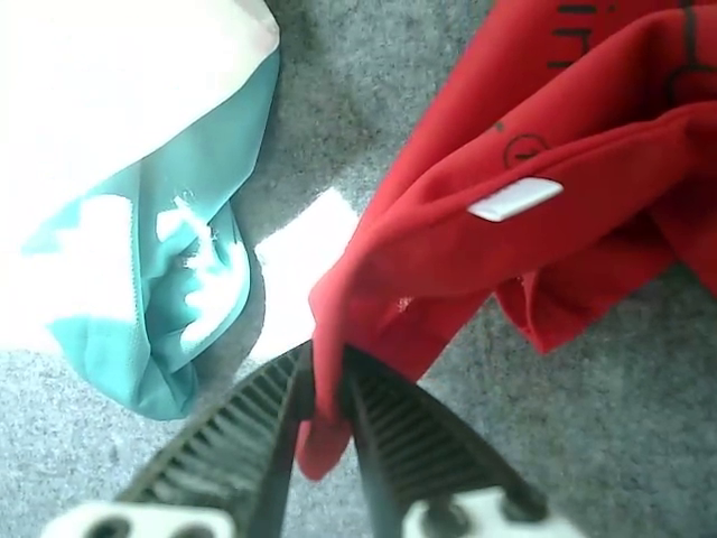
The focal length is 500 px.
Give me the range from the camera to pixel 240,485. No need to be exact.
Somewhere near 8 cm.

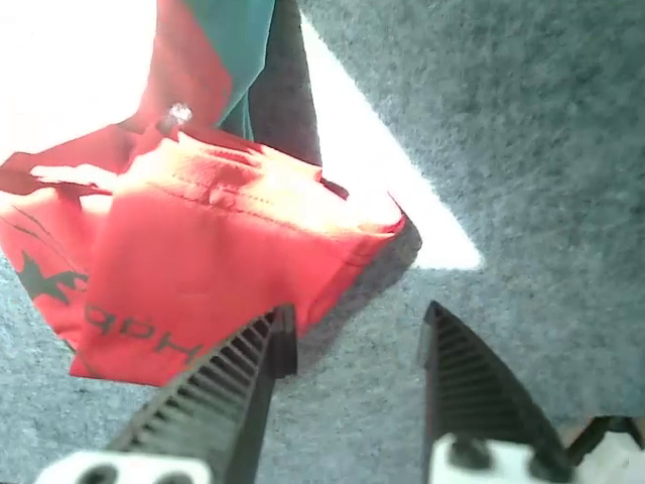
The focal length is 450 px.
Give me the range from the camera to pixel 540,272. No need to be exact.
Somewhere near 20 cm.

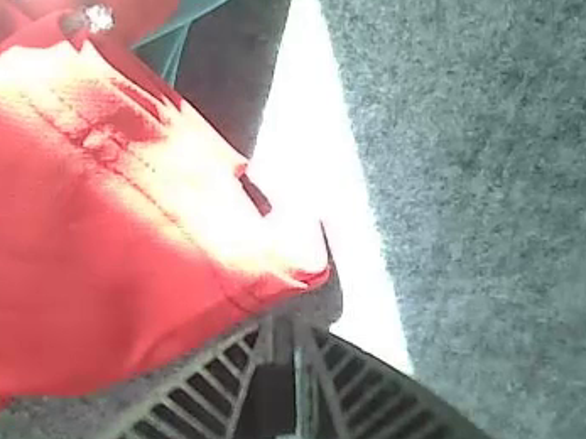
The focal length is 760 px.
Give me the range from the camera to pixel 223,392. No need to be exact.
Somewhere near 11 cm.

